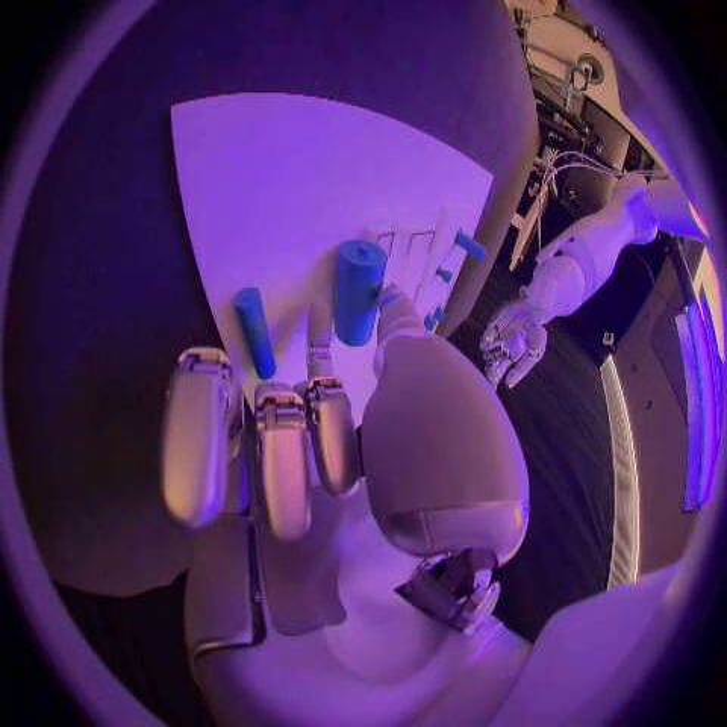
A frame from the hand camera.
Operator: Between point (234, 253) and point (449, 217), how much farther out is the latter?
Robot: It's 4.7 in deeper.
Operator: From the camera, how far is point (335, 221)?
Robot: I'd say 4.2 in.
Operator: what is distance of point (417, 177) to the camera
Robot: Looks like 5.2 in.
